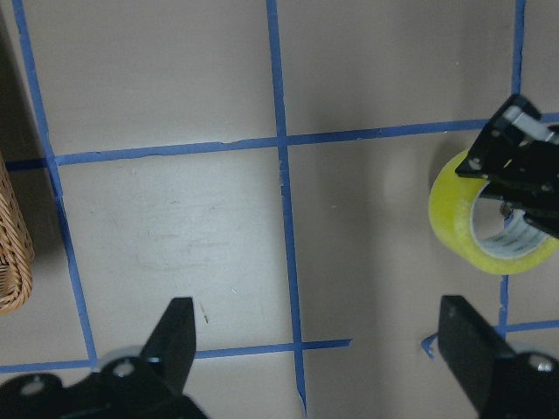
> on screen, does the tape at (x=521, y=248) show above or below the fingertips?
The tape at (x=521, y=248) appears above the fingertips in the picture.
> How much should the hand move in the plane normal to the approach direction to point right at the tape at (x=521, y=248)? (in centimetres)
Go 18.7 cm right and 3.6 cm down.
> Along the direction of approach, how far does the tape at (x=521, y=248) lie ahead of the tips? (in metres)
Approx. 0.195 m.
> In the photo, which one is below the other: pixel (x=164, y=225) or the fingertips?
The fingertips appear below pixel (x=164, y=225) in the photo.
